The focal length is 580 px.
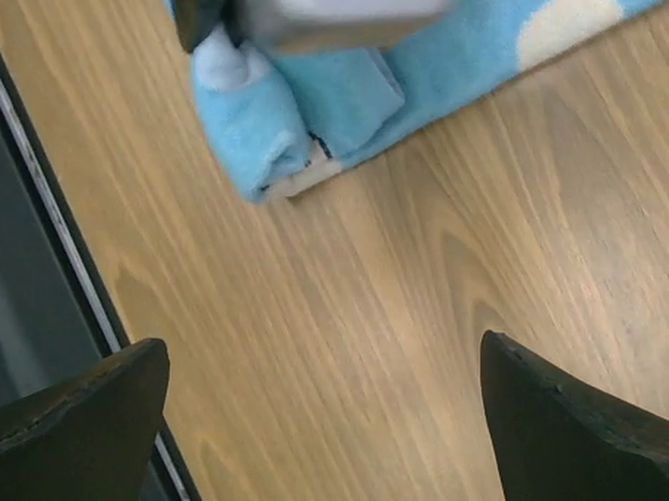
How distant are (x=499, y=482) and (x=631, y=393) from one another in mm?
76

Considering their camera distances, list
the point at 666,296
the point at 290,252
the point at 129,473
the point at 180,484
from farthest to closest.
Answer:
1. the point at 180,484
2. the point at 290,252
3. the point at 666,296
4. the point at 129,473

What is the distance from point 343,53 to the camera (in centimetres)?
25.9

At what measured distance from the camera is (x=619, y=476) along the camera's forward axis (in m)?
0.073

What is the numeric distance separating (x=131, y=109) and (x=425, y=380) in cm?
20.8

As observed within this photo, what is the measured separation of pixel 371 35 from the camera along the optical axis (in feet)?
0.448

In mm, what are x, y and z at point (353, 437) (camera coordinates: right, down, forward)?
(10, 97, 296)

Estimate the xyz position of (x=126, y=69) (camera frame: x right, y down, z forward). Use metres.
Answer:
(-0.109, -0.095, 0.308)

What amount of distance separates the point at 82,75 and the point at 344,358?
0.206 meters

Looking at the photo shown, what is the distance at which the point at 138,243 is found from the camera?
0.317 m

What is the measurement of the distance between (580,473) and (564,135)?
201 mm

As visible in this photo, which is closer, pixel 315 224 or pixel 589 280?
pixel 589 280

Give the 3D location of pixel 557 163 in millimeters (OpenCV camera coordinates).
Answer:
(99, -39, 258)

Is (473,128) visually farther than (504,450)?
Yes

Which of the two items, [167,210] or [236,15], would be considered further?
[167,210]

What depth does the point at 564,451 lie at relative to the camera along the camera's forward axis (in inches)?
3.58

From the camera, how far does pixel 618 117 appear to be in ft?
0.818

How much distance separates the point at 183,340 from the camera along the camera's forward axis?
31.6cm

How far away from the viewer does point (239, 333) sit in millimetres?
307

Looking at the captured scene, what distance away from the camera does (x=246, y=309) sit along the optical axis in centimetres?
30.4

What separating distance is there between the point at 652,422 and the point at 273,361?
0.234 meters

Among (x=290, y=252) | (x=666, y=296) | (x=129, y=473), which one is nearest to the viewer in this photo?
(x=129, y=473)

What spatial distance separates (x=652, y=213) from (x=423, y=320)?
112mm
